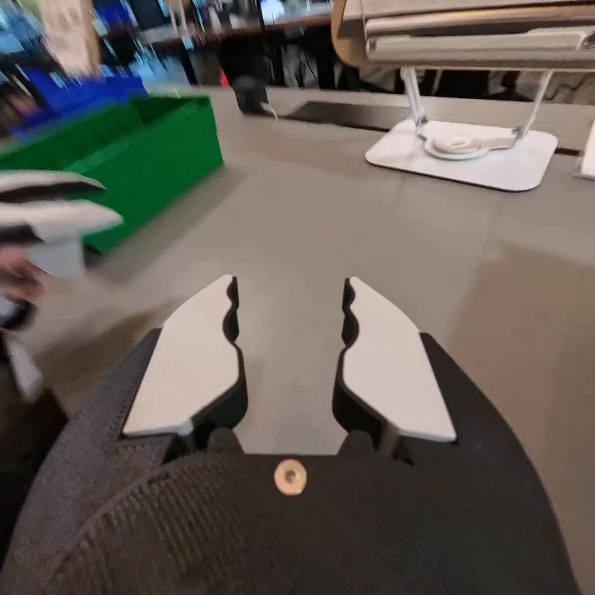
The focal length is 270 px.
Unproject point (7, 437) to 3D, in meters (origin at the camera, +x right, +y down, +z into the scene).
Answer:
(-0.298, 0.143, 0.269)

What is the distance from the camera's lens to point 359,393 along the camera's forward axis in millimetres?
72

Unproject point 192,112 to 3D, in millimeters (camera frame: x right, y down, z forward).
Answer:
(-155, -271, 380)

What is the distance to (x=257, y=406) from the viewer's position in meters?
0.209

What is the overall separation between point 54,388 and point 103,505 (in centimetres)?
26.8

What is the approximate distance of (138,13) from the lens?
12.303ft

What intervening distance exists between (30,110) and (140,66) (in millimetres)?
5309

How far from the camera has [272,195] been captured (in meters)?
0.393

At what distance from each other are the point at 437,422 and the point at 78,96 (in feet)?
2.844

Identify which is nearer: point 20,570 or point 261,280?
point 20,570

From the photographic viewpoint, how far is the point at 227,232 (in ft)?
1.150

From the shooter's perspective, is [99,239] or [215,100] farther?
[215,100]

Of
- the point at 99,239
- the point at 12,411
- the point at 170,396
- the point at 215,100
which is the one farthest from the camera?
the point at 12,411

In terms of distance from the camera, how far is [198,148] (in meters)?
0.416

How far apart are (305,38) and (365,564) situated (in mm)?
2243

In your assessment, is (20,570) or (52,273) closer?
(20,570)

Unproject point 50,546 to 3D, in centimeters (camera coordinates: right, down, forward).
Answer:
(-4.1, 4.2, 4.4)

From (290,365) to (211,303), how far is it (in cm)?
13.5

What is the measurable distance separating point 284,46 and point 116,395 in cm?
232.8

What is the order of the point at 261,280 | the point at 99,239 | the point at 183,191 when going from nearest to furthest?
the point at 261,280 < the point at 99,239 < the point at 183,191

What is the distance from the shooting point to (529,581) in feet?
0.136

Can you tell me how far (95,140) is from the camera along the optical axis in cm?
45.9

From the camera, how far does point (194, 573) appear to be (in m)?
0.040
